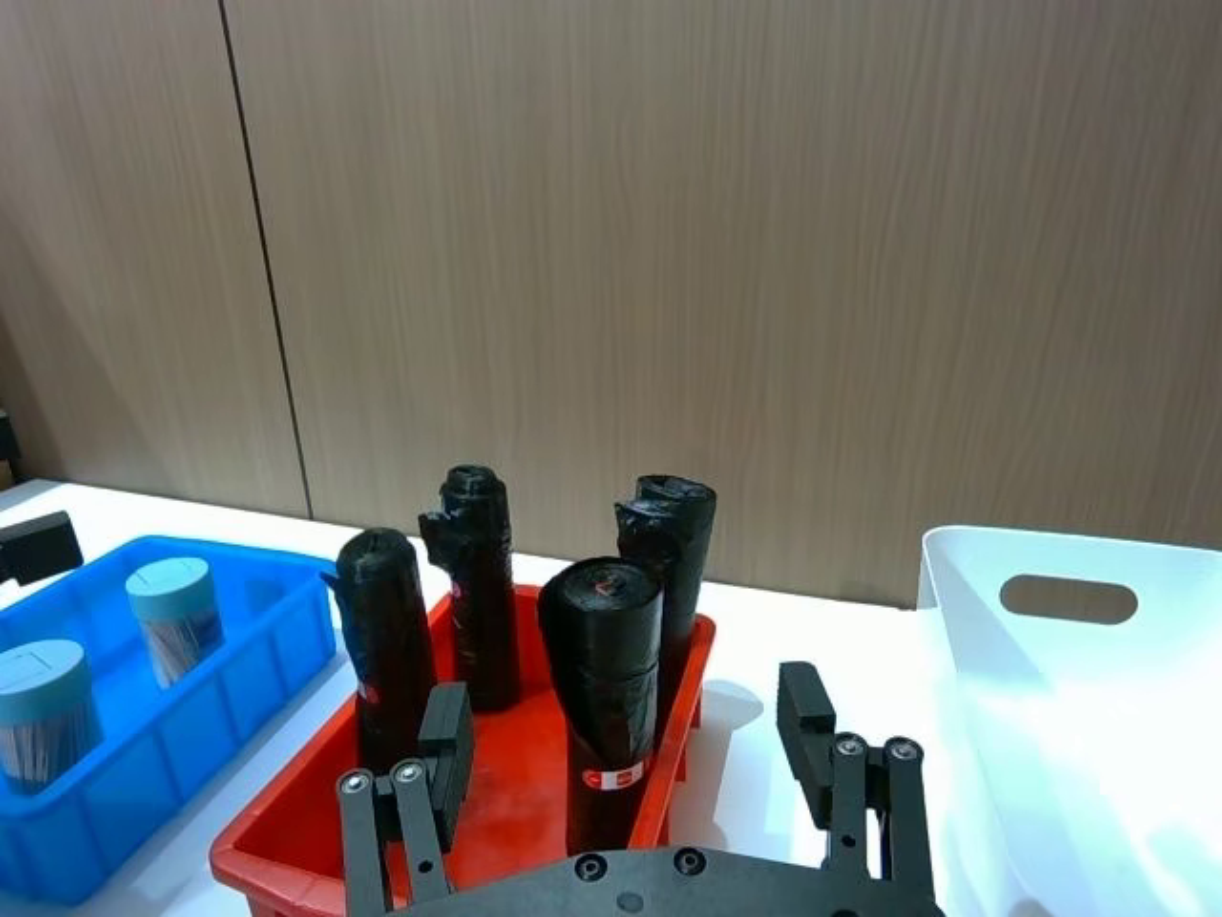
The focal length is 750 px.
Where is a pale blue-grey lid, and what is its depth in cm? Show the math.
Pixel: (44, 677)
Edge pixels: (45, 640), (45, 717)
Size in pixels = 717 - 640 = 77 px
Real size ≈ 4.4 cm
Depth = focal length * real size / size in pixels = 750 * 4.4 / 77 = 42.9 cm
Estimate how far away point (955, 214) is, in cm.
49.4
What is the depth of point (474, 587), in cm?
45.6
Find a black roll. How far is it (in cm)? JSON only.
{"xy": [468, 535], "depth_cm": 44.2}
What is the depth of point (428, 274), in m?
0.63
